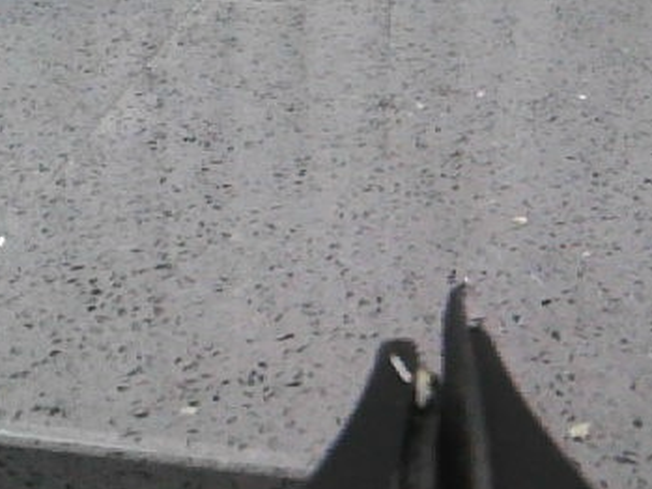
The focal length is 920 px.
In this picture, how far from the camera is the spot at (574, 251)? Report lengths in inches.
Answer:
about 9.2 inches
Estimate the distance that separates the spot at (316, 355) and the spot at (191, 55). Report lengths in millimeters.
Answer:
about 150 millimeters
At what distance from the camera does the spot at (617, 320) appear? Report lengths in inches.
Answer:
about 8.4 inches
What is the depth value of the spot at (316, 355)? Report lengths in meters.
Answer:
about 0.206 meters
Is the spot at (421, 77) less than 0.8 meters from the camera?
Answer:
yes
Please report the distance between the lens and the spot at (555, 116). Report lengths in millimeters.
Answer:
about 289 millimeters
